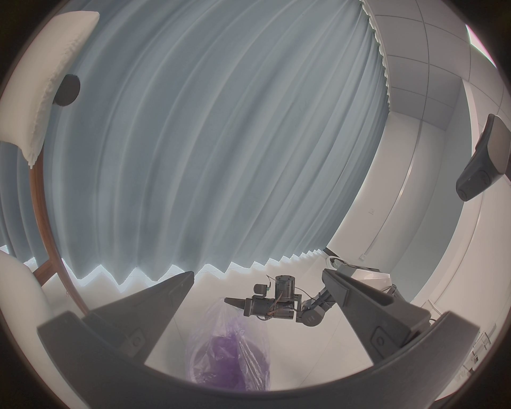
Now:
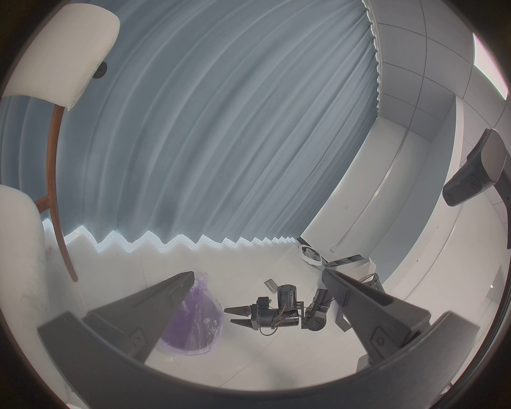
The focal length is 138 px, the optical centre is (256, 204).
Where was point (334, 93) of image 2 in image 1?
[351, 94]
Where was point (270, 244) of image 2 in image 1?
[298, 260]
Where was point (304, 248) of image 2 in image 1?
[332, 259]
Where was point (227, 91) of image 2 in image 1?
[247, 105]
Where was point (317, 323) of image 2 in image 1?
moved
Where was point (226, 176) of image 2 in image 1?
[254, 199]
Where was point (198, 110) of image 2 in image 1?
[217, 130]
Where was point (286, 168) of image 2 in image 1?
[313, 181]
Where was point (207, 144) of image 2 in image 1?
[232, 168]
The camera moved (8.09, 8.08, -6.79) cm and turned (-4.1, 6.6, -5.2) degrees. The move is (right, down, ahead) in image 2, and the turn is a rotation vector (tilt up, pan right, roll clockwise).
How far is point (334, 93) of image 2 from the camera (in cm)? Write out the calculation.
In image 1: (351, 94)
Lens distortion: too large to triangulate
Depth by eye ≈ 83.1 cm
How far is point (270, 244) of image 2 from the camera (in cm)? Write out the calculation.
In image 1: (298, 260)
Lens distortion: small
Without the rotation = (298, 260) rotated by (4.1, -6.6, 5.2) degrees = (276, 250)
Parallax in x = 276 - 270 = 6 px, too small to triangulate
Depth by eye ≈ 162.2 cm
